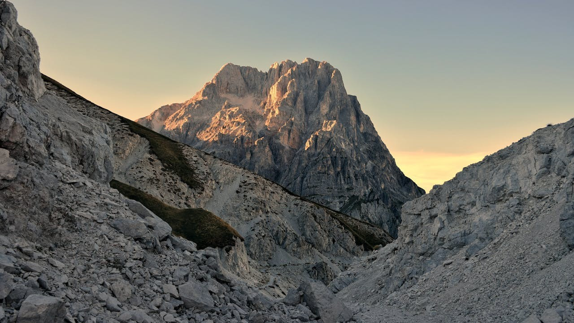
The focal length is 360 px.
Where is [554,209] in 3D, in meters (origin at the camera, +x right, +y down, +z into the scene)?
(24.09, 4.35, 32.81)

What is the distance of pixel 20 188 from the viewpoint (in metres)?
19.9

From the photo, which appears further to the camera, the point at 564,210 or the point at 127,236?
the point at 564,210

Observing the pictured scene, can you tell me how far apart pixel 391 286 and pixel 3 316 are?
37744 millimetres

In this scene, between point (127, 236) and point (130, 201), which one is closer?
point (127, 236)

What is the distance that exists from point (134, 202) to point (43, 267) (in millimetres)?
10405

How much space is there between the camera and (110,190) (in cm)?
2727

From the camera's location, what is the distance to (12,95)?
2544cm

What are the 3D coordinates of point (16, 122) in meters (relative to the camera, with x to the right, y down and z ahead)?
(-16.35, -2.37, 21.97)

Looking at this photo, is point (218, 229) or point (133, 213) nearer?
point (133, 213)

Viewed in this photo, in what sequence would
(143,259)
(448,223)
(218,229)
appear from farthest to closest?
(218,229) > (448,223) > (143,259)

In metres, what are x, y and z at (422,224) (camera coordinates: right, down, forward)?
(17.48, 8.21, 47.03)

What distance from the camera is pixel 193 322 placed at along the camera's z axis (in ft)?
63.5

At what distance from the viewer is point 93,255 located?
19.9 metres

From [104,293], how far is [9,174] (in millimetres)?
8666

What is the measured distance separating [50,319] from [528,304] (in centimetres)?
2671

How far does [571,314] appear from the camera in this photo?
793 inches

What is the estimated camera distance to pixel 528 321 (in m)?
21.2

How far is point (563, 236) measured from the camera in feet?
92.4

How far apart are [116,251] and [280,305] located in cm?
1223

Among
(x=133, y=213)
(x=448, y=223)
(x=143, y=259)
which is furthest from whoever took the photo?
(x=448, y=223)

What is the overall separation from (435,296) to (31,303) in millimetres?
31272

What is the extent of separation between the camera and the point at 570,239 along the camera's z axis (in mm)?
27516
